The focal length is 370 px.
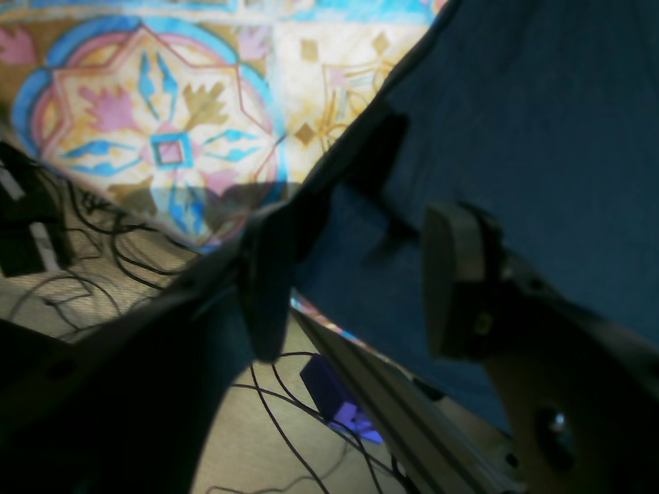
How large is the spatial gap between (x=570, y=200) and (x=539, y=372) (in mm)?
221

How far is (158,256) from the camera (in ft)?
2.919

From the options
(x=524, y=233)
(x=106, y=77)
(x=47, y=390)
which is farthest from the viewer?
(x=524, y=233)

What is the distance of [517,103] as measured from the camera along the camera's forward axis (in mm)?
205

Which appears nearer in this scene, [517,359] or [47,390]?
[47,390]

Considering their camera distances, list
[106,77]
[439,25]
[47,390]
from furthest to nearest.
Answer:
[439,25] > [106,77] > [47,390]

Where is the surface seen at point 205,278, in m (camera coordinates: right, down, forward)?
(-0.026, 0.007, 0.083)

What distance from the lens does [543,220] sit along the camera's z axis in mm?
233

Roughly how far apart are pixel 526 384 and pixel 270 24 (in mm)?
150

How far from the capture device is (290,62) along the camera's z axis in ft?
0.503

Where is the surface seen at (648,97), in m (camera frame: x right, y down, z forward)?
(0.237, -0.112, 0.251)

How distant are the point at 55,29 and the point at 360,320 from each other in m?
0.159

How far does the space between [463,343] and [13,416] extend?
0.082m

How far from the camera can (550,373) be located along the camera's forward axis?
0.221 feet

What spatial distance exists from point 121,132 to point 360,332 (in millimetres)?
132

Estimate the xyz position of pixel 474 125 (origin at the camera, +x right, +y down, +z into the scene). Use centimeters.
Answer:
(8.0, -6.7, 19.7)

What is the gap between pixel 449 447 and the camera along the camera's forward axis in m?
0.378

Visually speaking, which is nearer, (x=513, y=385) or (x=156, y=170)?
(x=513, y=385)

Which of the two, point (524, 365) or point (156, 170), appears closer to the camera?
point (524, 365)

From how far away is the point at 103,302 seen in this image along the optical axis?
87.9 centimetres

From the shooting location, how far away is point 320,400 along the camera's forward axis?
501mm

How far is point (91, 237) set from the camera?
833mm

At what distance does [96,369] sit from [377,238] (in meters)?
0.135
